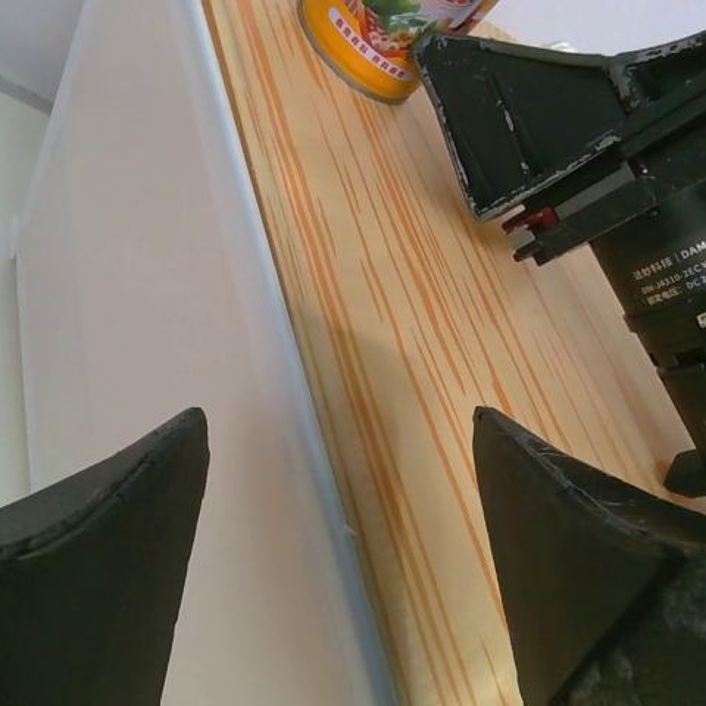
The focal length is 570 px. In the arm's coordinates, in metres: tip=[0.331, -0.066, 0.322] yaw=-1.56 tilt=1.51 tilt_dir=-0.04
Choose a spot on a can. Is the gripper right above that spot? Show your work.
Can: pixel (364, 37)
Going straight down, the gripper lands at: (338, 425)
Offset right in the picture: about -0.004 m
Offset up in the picture: about 0.161 m
Picture right, in the arm's axes = (cos(yaw), sin(yaw)) = (cos(-1.56), sin(-1.56)) = (0.011, -1.000)
Picture up, in the arm's axes = (-sin(yaw), cos(yaw)) = (1.000, 0.011)
Move = offset right * picture right + offset up * picture up = -0.004 * (0.011, -1.000) + 0.161 * (1.000, 0.011) = (0.161, 0.006) m
Target = tip + move = (0.331, -0.066) + (0.161, 0.006) = (0.492, -0.060) m
Length of the move = sqrt(0.161^2 + 0.006^2) = 0.161 m
Lined up (within 0.02 m)? 0.161 >= 0.02, so no
